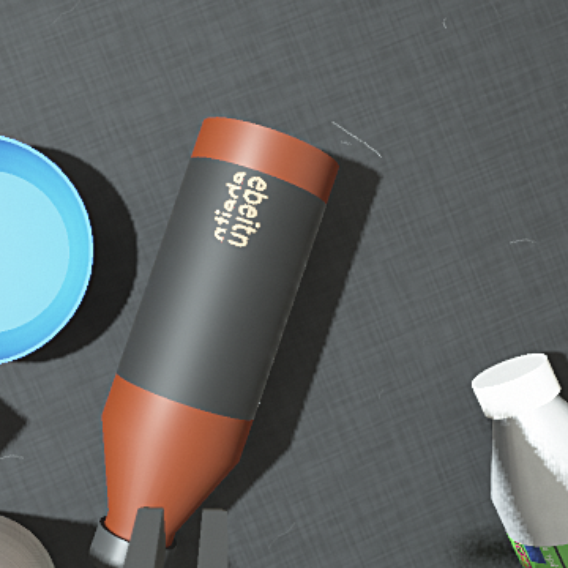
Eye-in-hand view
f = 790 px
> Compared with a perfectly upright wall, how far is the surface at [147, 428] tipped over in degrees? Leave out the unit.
68
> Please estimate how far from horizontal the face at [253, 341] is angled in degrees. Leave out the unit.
35
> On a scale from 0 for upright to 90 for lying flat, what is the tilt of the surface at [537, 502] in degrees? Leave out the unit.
43
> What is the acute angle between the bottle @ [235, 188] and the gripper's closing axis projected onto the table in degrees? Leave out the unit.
73
